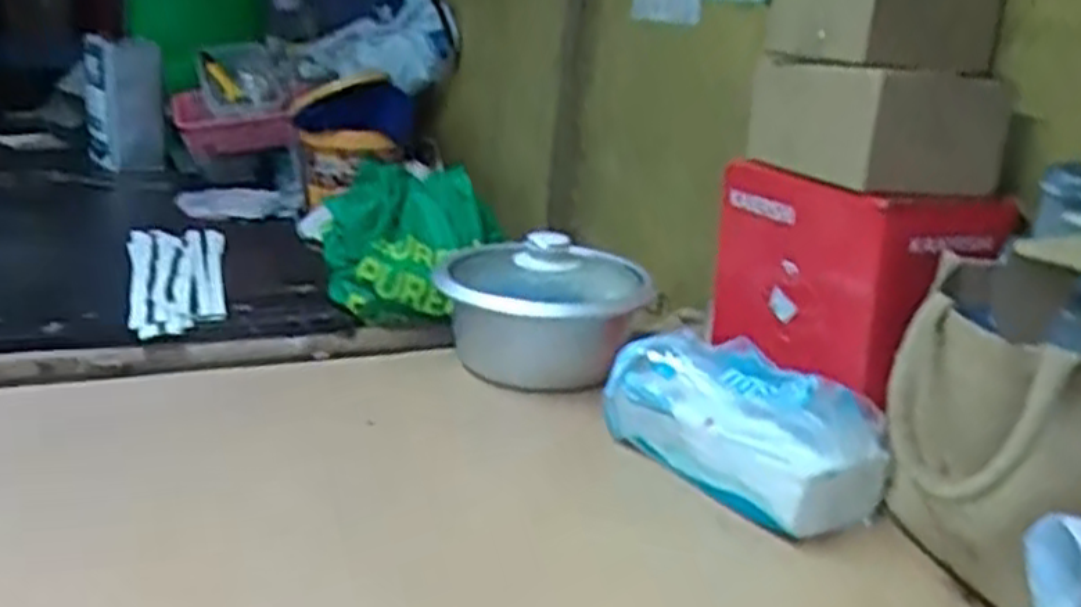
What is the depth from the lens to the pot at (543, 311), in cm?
98.3
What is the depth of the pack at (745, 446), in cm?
78.0
